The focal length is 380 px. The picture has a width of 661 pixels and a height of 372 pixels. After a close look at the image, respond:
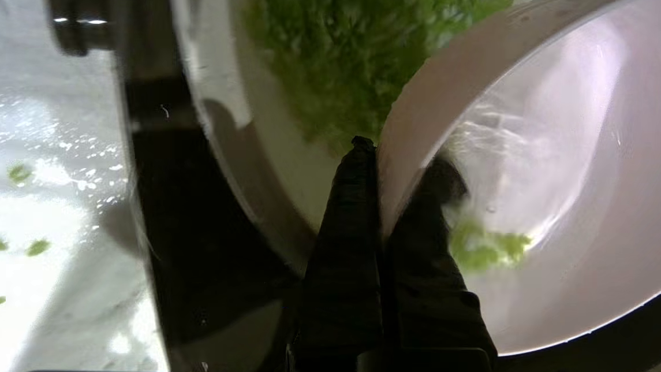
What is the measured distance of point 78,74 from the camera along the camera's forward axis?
0.214 meters

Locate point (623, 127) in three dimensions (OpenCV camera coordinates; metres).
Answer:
(0.115, -0.023, 0.144)

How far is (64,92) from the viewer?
0.214m

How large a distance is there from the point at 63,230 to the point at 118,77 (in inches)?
3.94

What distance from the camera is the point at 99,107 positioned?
223 mm

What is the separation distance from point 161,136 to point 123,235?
0.236 feet

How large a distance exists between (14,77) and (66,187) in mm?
65

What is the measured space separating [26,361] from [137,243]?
4.07 inches

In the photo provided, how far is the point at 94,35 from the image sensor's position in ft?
0.692

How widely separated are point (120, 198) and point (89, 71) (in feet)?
0.255

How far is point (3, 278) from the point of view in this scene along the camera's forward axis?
0.230 m

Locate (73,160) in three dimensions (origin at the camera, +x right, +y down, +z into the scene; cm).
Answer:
(-15.2, -1.5, 22.6)

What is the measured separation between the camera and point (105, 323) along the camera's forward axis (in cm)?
26.2

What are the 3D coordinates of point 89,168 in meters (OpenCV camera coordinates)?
(-0.146, -0.010, 0.231)

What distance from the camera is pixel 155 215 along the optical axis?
0.249 m

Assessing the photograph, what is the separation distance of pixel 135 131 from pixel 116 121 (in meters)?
0.012

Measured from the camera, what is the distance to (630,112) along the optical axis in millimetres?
140

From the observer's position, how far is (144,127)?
232 millimetres
